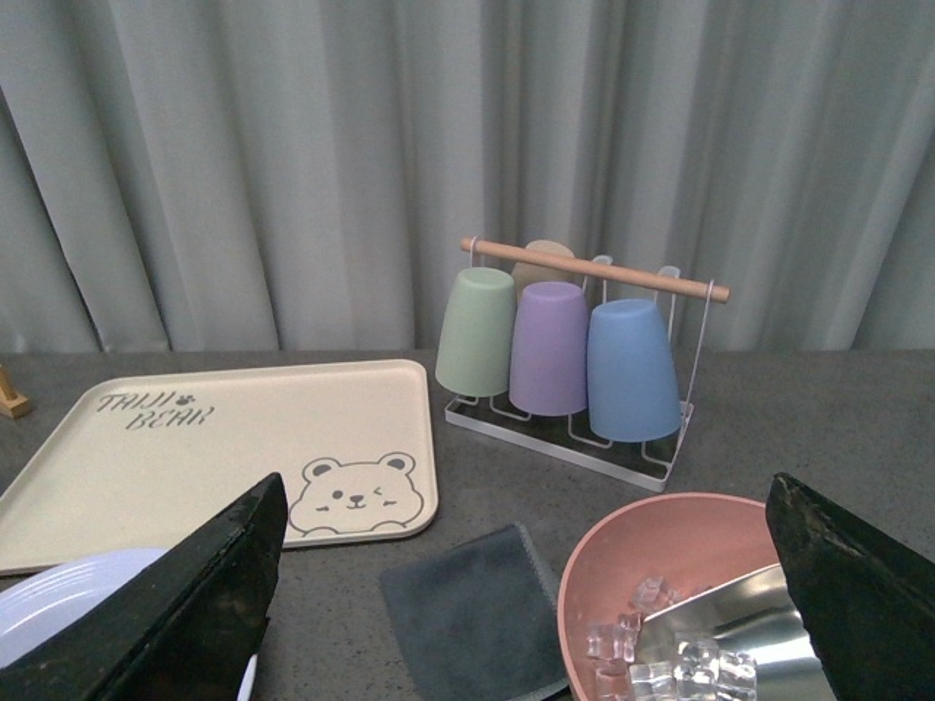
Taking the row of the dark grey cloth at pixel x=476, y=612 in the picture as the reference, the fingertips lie above it.
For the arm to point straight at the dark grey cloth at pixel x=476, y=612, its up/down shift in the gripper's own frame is 29.1 cm down.
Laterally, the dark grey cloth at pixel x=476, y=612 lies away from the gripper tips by 0.3 cm left.
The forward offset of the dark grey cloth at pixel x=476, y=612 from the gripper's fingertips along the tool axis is 18.8 cm.
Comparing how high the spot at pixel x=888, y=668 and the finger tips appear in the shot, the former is lower.
